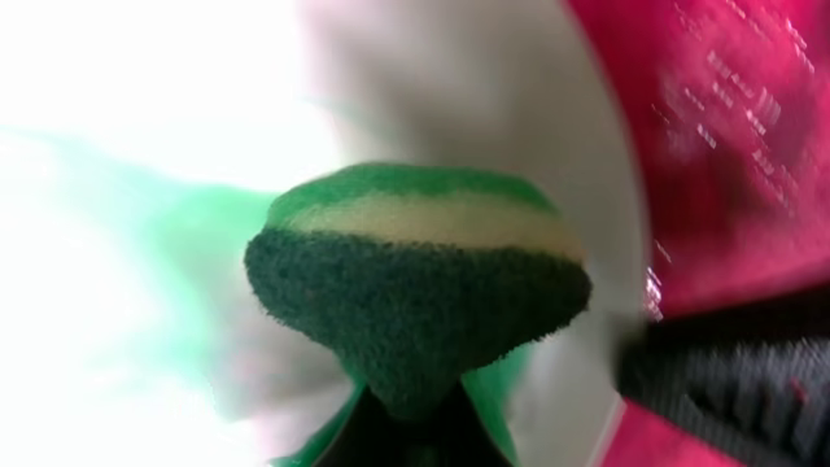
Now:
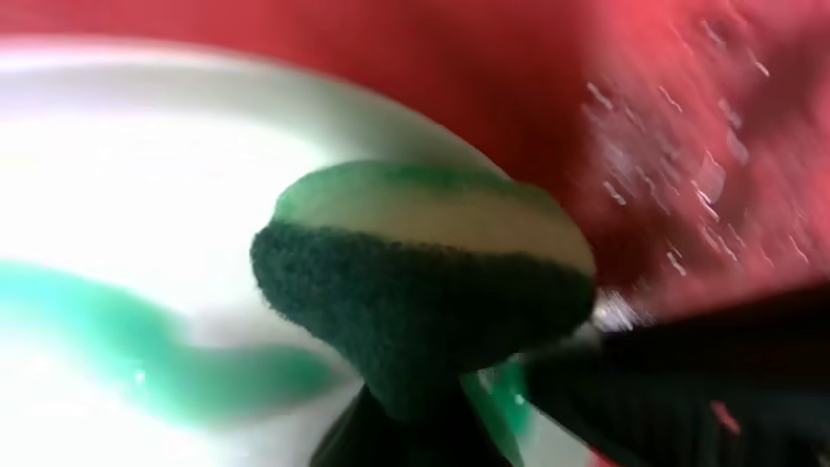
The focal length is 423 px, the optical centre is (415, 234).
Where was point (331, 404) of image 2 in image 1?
hidden
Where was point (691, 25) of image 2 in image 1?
out of view
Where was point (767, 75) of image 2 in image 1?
out of view
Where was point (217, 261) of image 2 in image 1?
[202, 149]
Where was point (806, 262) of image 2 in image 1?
out of view
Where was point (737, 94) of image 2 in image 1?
out of view
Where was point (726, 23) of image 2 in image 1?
out of view
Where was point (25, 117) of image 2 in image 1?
out of view
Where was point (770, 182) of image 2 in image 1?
out of view
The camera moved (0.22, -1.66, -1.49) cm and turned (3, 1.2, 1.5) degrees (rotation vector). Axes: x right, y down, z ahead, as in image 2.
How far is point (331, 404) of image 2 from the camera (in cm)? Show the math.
In image 1: hidden, so can't triangulate
Depth ≈ 11.2 cm
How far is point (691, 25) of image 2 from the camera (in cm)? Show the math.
In image 1: out of view, so can't triangulate
Depth ≈ 11.3 cm
